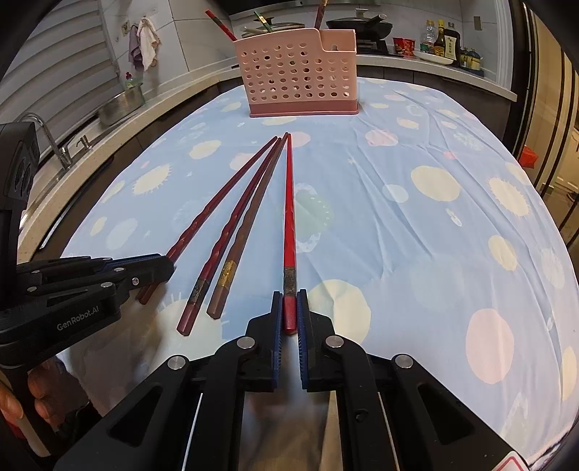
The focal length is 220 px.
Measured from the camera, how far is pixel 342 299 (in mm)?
123

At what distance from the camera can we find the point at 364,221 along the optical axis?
15.7cm

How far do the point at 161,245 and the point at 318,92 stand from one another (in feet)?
0.974

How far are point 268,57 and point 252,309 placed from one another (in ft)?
1.118

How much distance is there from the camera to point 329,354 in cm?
7.4

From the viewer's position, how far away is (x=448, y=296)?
0.361ft

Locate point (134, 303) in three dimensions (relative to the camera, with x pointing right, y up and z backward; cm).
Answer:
(-12.1, -4.6, -13.9)

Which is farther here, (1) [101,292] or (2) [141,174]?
(2) [141,174]

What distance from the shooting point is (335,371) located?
0.224ft

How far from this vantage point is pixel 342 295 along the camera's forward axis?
0.408 ft

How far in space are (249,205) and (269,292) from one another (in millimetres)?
83

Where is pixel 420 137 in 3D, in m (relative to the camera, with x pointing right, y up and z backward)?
(0.168, 0.137, -0.231)

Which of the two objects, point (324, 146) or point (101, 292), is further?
point (324, 146)

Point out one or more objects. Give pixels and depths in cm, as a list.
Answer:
- bright red chopstick (289,203): 17.6 cm

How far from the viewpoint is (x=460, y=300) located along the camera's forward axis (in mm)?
107

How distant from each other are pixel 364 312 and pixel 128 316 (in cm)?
16.6

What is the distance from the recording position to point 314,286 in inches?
5.15

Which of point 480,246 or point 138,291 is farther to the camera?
point 138,291
